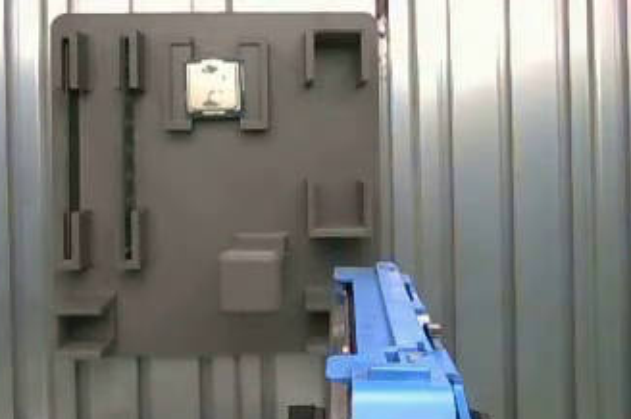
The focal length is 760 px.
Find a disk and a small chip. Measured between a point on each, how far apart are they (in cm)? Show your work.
Disk: at (393, 414), depth ≈ 12.1 cm
Small chip: at (210, 83), depth ≈ 47.4 cm
Gap across the image ≈ 12.1 cm
Depth gap = 47.4 - 12.1 = 35.3 cm
Total distance = √(gap across the image² + depth gap²) = √(12.1² + 35.3²) = 37.3 cm
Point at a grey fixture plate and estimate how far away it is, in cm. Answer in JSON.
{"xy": [216, 183], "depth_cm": 48.4}
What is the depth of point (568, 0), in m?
0.508
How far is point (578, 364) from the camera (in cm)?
50.6
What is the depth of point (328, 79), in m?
0.490
